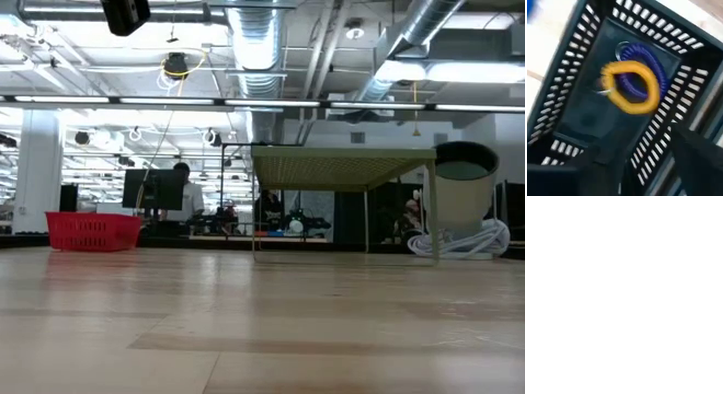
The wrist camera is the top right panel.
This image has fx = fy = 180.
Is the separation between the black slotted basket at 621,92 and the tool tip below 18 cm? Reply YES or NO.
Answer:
YES
